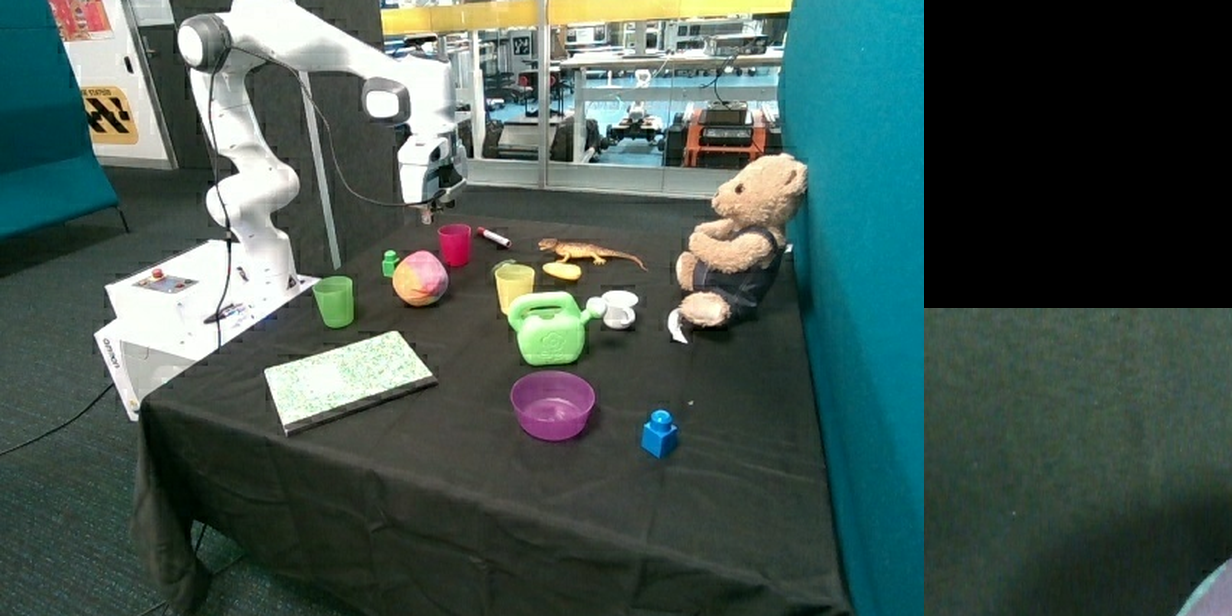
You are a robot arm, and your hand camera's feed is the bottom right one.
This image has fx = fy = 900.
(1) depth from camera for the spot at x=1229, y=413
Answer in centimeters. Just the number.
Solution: 22.7
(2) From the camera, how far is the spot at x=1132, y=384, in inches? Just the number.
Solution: 8.9
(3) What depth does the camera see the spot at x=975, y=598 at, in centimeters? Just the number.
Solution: 22.9
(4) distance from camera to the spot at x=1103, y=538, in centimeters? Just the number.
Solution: 22.9
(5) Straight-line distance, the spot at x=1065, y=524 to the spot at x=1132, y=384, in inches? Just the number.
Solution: 1.6
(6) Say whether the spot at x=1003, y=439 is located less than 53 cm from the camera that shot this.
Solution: yes
